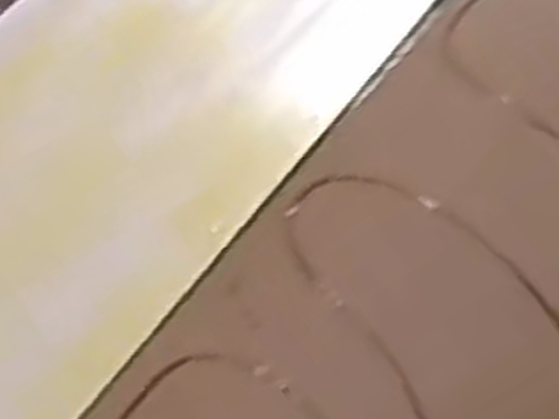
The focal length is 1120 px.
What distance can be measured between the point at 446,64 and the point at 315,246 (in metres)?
0.17

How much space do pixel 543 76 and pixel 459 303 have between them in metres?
0.19

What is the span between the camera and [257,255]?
26.31 inches

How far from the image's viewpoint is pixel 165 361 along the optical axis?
0.64m

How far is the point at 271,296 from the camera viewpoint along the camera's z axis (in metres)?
0.66

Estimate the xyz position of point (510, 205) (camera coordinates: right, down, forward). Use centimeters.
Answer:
(14.1, -0.2, 69.2)

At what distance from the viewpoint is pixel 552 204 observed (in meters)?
0.69

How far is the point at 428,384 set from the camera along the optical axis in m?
0.63

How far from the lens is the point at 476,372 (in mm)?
633

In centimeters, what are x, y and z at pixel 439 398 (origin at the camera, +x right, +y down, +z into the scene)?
(8.9, 10.5, 62.2)

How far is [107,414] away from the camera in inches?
24.62

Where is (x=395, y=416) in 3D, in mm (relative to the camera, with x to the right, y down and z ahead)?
(64, 114, 615)

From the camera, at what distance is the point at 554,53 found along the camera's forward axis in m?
0.77

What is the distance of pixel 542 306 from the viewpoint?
65.5 cm
